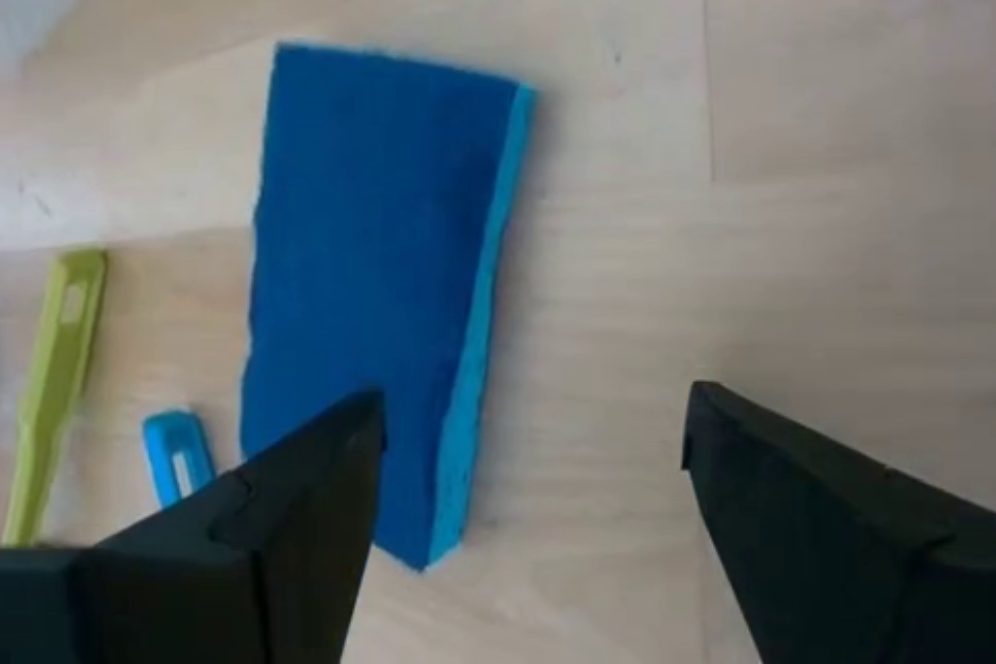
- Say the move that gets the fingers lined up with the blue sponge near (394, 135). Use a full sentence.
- Centering the claw on the blue sponge near (394, 135) means moving it 2.4 centimeters to the left and 3.9 centimeters up.
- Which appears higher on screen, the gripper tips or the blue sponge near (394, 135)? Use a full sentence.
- The blue sponge near (394, 135) is higher in the shot.
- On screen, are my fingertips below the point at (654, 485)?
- No.
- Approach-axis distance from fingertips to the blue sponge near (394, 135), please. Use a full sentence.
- Looking down the gripper's axis, the fingertips are behind the blue sponge near (394, 135) by 3.9 centimeters.
